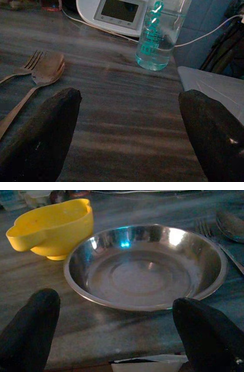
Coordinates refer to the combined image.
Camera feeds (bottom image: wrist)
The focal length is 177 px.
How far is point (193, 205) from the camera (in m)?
0.356
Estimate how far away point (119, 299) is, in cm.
17.7
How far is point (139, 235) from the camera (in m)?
0.233
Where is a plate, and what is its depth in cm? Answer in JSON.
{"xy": [143, 268], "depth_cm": 21.2}
